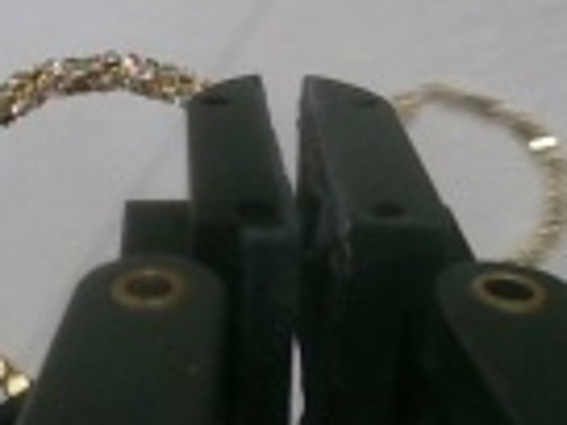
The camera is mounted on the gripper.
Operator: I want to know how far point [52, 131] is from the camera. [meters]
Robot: Depth: 0.180m.
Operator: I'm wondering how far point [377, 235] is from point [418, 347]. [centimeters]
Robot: Best guess: 1.1cm.
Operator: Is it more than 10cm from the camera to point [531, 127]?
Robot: Yep.
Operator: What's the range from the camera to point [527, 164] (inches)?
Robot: Approximately 7.6in.
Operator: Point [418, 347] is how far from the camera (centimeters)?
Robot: It's about 8.5cm away.
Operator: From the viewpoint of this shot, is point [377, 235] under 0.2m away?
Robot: Yep.
